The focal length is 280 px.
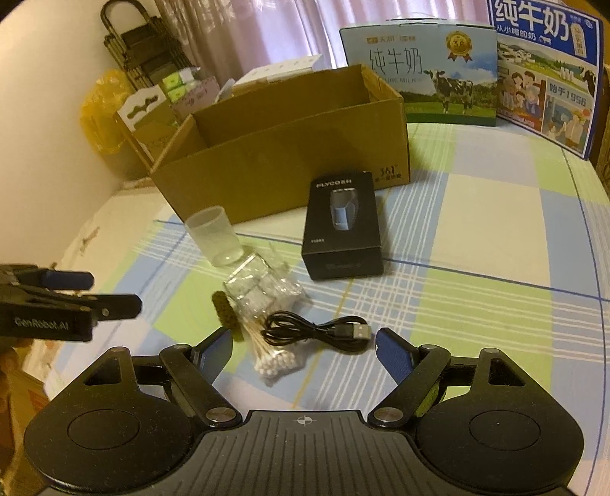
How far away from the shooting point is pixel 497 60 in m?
0.30

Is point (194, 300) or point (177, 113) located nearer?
point (194, 300)

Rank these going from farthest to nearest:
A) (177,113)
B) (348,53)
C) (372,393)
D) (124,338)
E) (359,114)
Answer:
(177,113) > (348,53) > (124,338) > (359,114) > (372,393)

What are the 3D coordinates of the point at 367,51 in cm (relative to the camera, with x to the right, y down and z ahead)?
(11.1, -36.7, 38.6)

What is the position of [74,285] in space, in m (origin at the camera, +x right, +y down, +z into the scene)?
(-0.239, 0.023, 0.227)

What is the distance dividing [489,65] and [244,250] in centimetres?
51.6

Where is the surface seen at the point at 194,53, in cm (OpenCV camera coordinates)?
(-71.8, -138.3, 140.6)

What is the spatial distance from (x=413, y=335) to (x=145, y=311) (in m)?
0.35

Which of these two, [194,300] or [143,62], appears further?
[143,62]

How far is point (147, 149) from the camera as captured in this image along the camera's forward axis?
48.24 inches

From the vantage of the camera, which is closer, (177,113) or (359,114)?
(359,114)

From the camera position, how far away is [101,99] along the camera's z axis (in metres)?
1.03

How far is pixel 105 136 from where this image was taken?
1153 mm

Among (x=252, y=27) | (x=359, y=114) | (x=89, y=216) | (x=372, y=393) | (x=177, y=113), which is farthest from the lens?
(x=89, y=216)

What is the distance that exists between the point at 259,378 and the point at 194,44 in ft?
6.54

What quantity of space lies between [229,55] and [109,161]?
97.3 centimetres

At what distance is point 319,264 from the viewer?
29.3cm

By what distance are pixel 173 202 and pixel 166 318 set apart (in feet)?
0.53

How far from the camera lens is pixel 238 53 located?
4.358ft

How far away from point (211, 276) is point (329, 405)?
8.92 inches

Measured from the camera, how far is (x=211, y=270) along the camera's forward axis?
37.2cm

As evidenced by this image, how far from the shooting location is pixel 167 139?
1086mm

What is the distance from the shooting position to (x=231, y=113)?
0.47m
